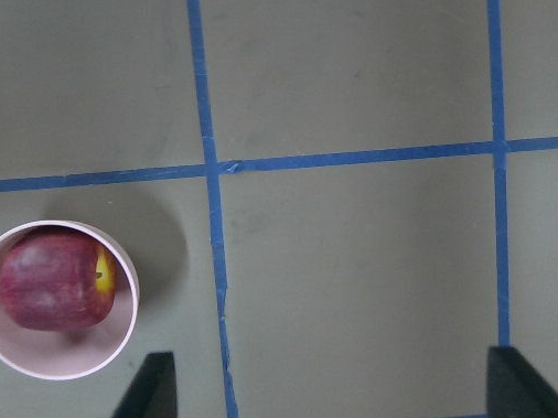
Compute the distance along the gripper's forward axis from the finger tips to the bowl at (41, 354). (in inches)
8.4in
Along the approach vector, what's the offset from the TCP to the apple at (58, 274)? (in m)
0.195m
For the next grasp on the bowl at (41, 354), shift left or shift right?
Left
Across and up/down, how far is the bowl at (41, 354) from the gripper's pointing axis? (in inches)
7.9in to the left and 3.9in down
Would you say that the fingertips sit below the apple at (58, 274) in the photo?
Yes
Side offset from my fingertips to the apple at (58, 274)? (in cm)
17.6cm to the left
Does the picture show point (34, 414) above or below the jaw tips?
Below
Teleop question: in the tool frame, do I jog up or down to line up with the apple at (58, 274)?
Down
